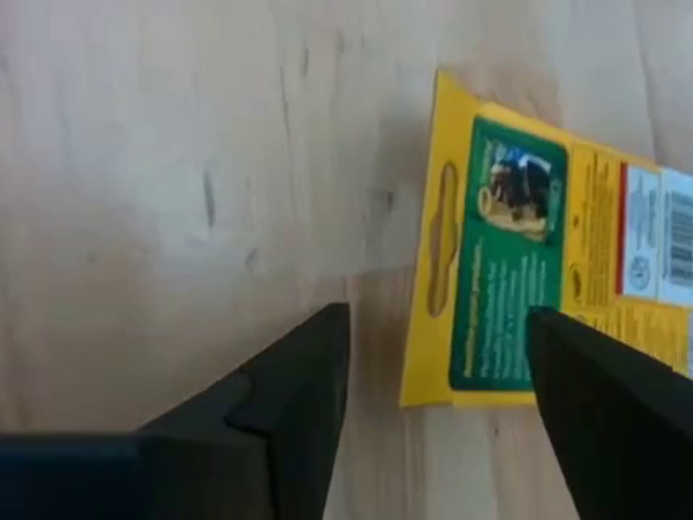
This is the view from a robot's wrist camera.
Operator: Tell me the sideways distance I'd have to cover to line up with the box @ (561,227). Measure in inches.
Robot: 1.3 inches right
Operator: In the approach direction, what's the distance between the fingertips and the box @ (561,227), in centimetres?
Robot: around 3.1 centimetres
